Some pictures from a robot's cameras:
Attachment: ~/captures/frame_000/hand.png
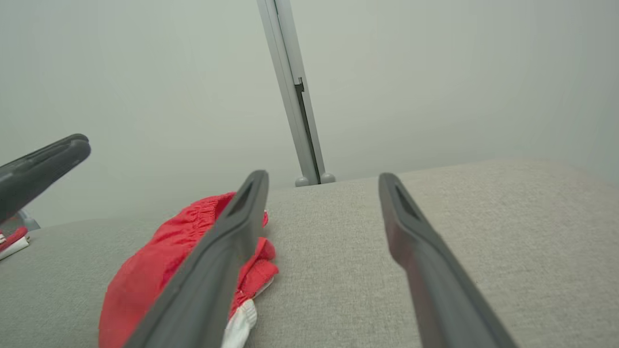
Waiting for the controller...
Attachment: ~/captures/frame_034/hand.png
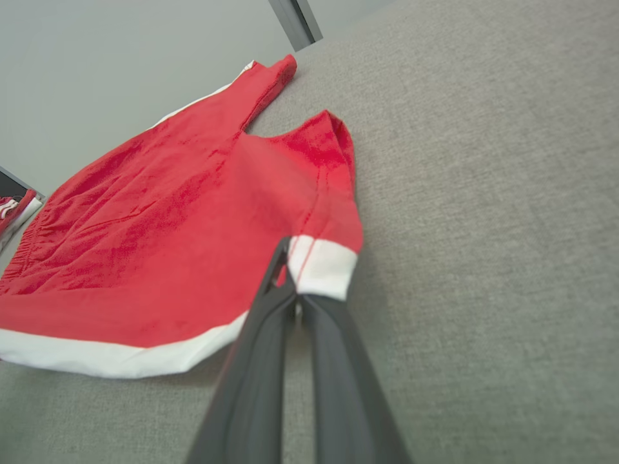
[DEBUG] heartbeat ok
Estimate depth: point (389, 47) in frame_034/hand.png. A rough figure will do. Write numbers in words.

twenty-five centimetres

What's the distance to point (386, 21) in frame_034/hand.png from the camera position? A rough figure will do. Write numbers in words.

twenty-nine centimetres

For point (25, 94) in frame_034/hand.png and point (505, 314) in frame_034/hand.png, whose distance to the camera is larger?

point (25, 94) in frame_034/hand.png

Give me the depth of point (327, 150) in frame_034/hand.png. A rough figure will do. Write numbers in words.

eighteen centimetres

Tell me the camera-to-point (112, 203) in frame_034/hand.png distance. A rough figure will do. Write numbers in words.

twenty-seven centimetres

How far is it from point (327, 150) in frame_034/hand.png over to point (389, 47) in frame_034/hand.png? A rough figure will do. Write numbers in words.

thirteen centimetres

